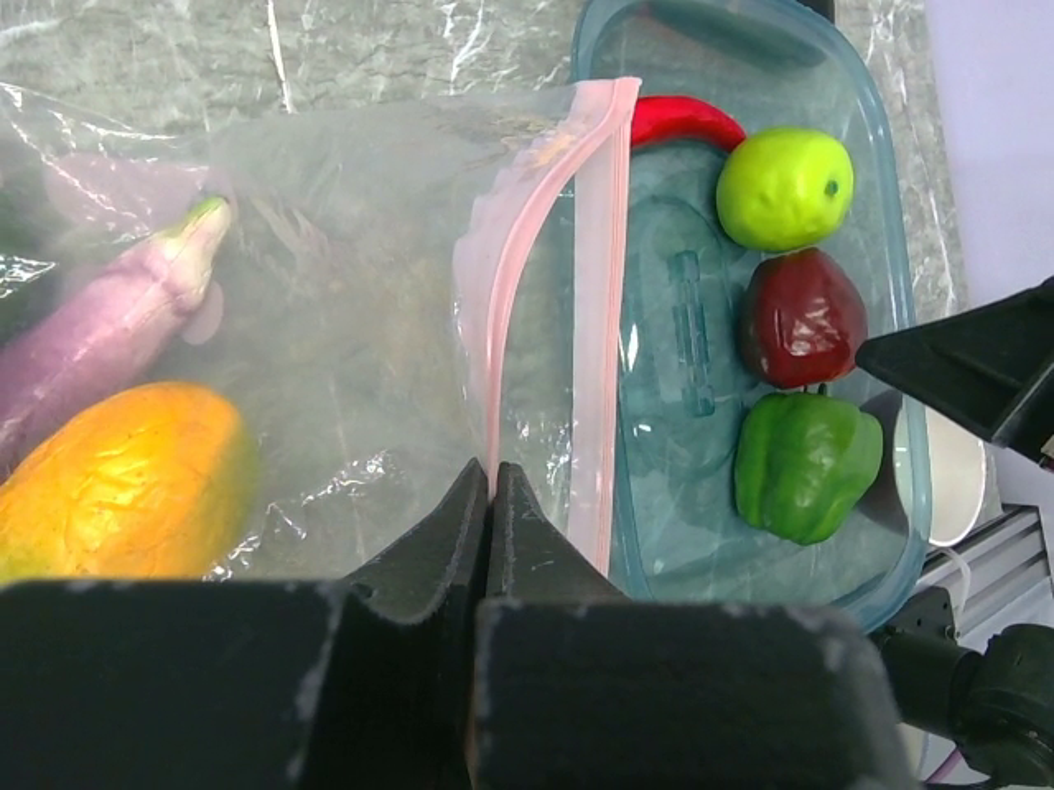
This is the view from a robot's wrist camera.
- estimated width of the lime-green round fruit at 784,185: 3.2 inches.
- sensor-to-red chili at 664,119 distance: 15.1 inches.
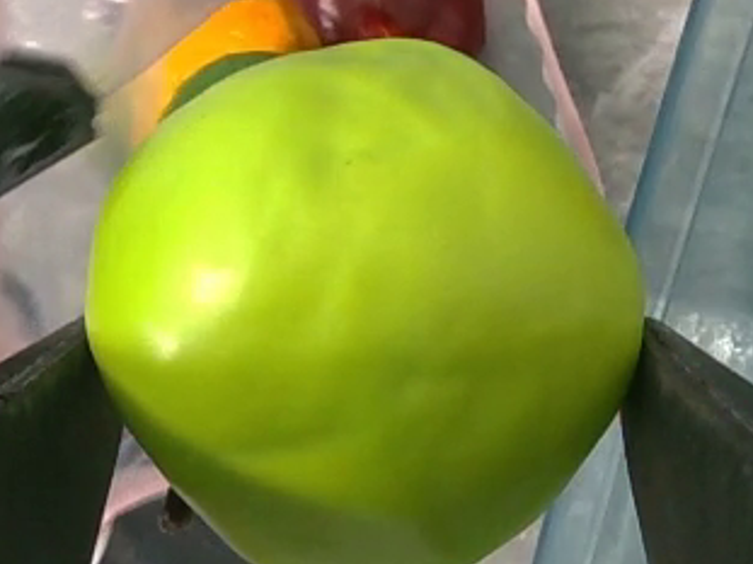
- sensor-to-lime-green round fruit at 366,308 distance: 4.3 inches.
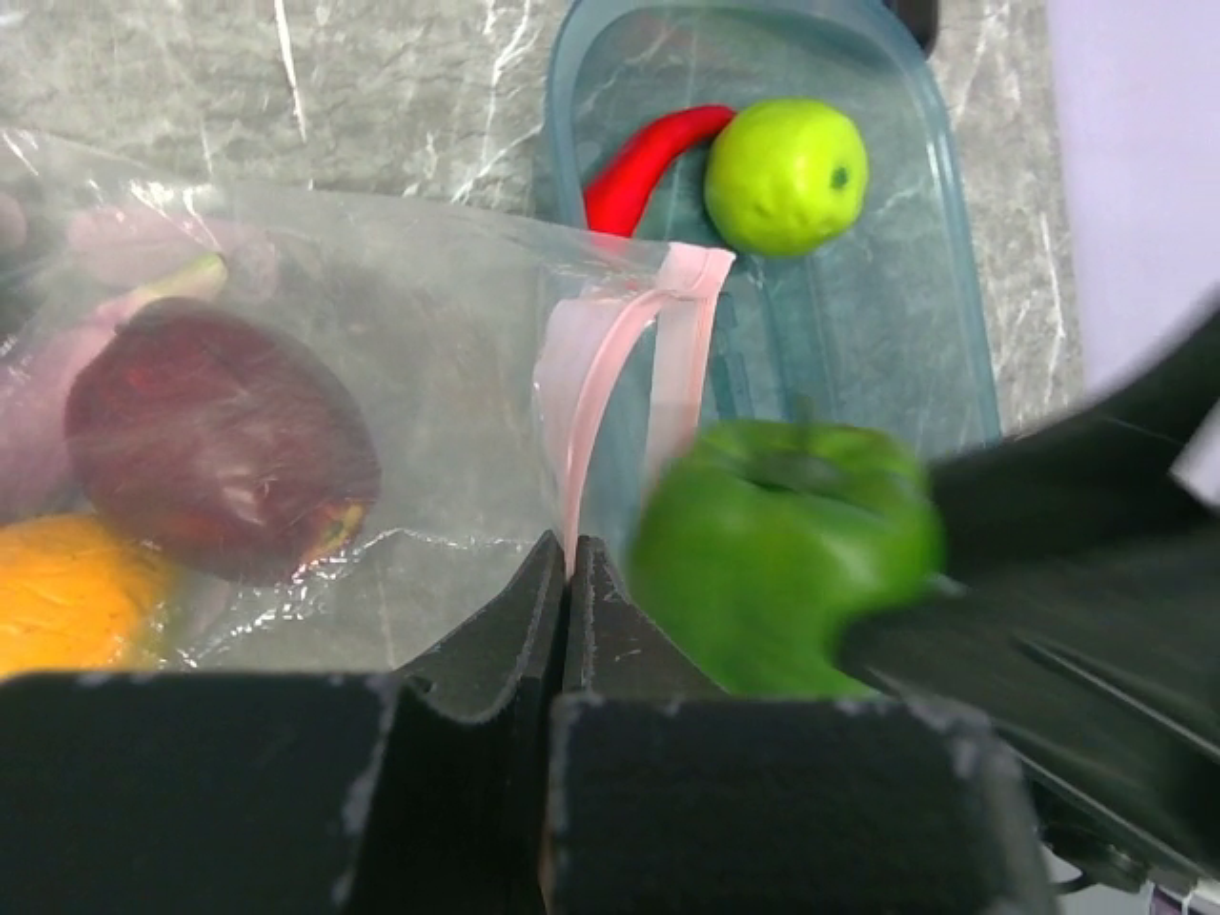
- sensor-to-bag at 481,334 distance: 13.1 inches.
